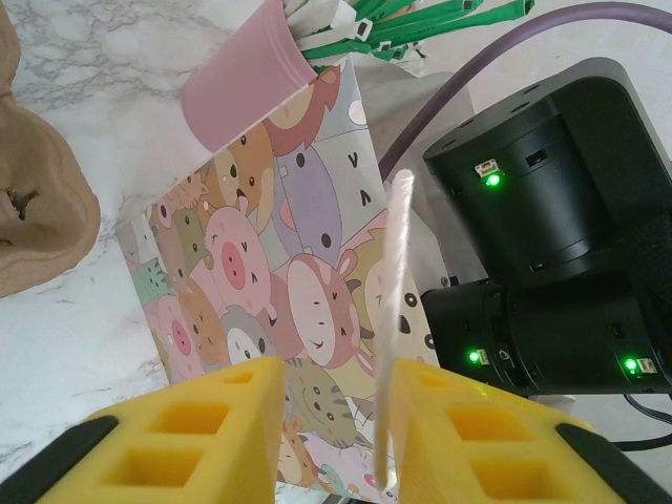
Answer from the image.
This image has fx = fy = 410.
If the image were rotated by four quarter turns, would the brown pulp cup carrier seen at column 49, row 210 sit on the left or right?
Left
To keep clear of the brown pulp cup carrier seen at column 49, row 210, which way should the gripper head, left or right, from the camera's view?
Right
